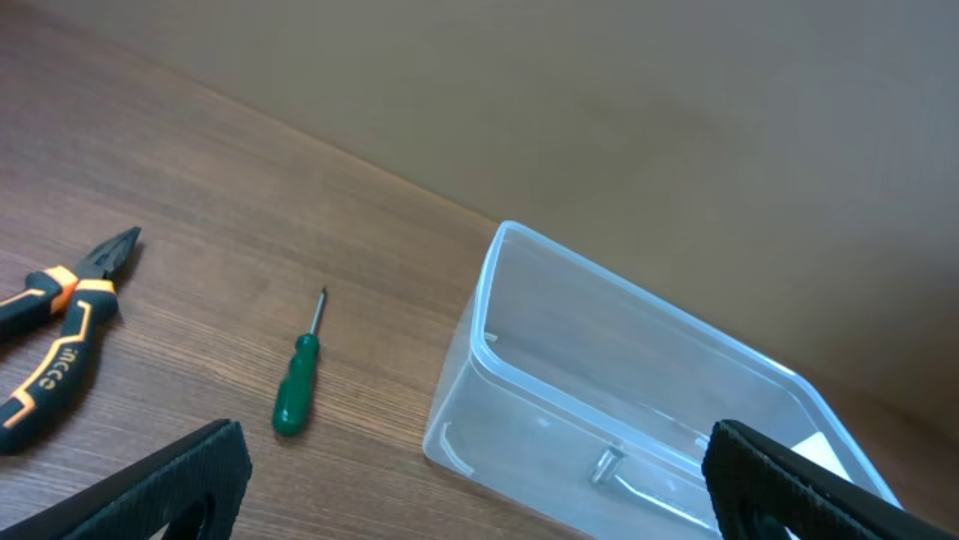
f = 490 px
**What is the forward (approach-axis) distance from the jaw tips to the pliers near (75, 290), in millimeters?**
155 mm.

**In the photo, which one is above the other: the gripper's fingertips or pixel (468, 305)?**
Pixel (468, 305).

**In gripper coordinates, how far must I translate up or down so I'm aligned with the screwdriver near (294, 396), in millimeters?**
109 mm down.

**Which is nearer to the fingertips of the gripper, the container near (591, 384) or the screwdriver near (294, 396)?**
The screwdriver.

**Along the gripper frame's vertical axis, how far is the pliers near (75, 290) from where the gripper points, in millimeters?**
50 mm down.

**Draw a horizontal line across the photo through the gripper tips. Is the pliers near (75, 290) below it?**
No.

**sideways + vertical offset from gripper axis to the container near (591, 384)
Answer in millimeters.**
98 mm right, 212 mm down.

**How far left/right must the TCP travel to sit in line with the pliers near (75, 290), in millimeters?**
216 mm left.

